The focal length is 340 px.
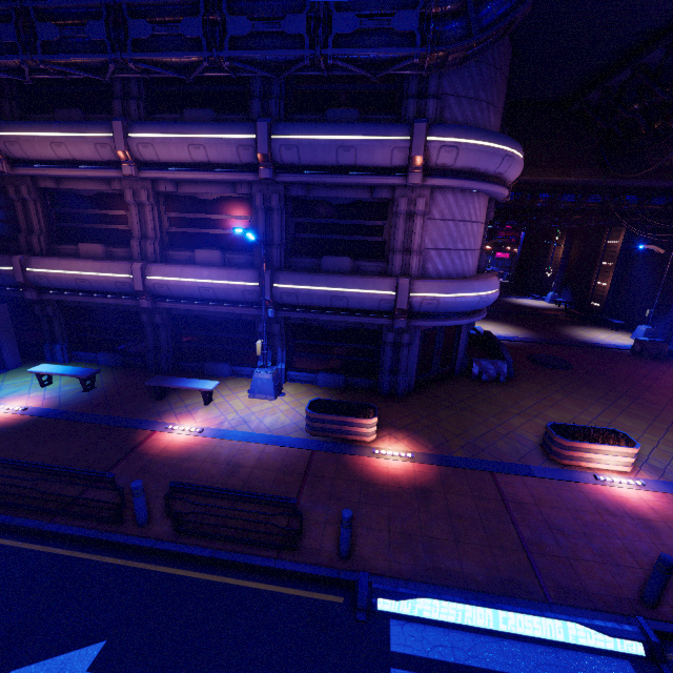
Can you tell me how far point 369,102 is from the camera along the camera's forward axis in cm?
1109

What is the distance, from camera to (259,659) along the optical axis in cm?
519

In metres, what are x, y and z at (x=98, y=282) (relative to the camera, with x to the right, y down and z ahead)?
(-9.14, -2.08, 12.91)

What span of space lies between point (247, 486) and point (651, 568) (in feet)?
28.6

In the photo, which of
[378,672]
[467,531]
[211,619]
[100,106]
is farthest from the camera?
[100,106]

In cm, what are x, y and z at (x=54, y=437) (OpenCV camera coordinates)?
(-833, 299, 993)

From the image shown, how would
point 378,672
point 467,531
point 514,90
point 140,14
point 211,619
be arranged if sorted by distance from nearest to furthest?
1. point 378,672
2. point 211,619
3. point 467,531
4. point 140,14
5. point 514,90

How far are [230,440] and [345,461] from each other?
11.6 ft

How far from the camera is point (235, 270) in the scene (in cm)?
1224

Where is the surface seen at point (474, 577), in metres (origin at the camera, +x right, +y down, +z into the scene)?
(2.62, 4.58, 6.39)

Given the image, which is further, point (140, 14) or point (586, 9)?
point (586, 9)

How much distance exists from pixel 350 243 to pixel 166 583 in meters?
10.8

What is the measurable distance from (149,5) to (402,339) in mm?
11607

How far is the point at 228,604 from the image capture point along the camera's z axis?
234 inches

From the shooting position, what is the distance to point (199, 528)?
7.17 meters

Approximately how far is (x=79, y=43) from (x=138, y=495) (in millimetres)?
11157

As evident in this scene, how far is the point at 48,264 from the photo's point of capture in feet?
42.8

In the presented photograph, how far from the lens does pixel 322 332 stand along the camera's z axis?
1364cm

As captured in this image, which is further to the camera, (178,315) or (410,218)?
(178,315)

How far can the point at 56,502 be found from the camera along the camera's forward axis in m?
7.27

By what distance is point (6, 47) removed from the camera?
8859mm

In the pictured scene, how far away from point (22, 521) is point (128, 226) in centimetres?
1048
